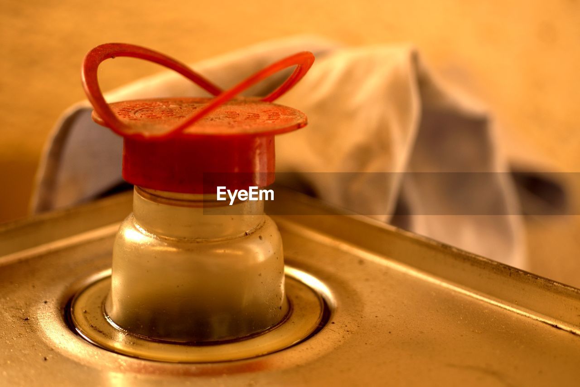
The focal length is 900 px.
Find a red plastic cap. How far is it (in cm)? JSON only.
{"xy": [197, 127], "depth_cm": 19.0}
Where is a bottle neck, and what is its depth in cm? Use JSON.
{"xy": [194, 215], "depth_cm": 20.2}
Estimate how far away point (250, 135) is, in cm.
18.9
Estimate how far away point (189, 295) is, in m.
0.203
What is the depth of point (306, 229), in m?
0.278
